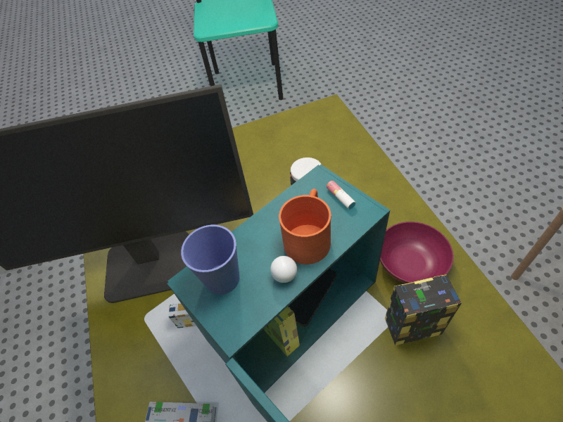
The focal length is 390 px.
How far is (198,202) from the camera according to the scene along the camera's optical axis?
0.861 metres

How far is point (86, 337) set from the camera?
155.7cm

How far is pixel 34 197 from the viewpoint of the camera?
75.7 centimetres

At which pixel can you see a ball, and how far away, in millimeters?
(283, 269), 612 millimeters

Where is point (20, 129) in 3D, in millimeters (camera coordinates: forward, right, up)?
(641, -425, 132)

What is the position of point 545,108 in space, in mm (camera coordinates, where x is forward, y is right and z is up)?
(2108, 1414, 548)

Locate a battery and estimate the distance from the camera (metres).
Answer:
(340, 195), 0.722 metres

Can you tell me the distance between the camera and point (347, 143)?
1.224 m

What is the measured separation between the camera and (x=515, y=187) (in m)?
1.809

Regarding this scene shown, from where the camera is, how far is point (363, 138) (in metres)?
1.231

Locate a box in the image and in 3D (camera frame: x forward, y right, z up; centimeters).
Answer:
(421, 309), at (71.8, 25.4, -17.9)

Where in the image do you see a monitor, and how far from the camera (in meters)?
(121, 186), 0.781 meters

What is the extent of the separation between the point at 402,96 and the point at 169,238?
1.747m

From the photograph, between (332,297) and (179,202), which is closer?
(179,202)

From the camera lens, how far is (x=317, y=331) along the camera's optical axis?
0.864 m

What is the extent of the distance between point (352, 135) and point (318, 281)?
533 millimetres

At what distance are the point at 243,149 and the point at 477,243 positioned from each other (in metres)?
1.075

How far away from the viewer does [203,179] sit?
811mm

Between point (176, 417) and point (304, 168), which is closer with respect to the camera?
point (176, 417)

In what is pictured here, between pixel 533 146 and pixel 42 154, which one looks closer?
pixel 42 154

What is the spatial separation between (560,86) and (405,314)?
86.29 inches
